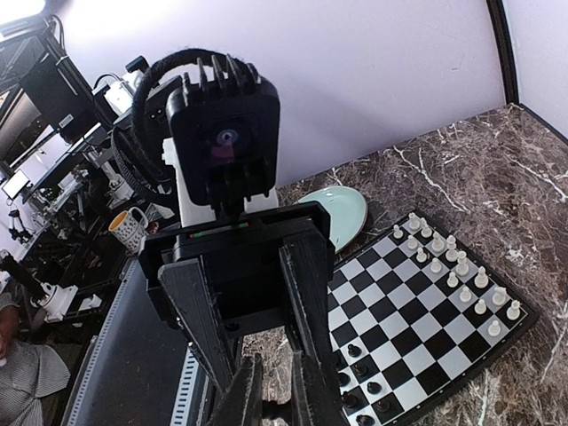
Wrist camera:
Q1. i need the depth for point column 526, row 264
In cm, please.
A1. ~32.6cm

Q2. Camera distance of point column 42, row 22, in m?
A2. ~0.500m

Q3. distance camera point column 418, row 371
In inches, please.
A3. ~12.0in

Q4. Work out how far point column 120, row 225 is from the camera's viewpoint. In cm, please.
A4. ~84.4cm

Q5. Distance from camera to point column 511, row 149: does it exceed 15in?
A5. yes

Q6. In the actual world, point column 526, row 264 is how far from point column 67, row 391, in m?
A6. ~1.045m

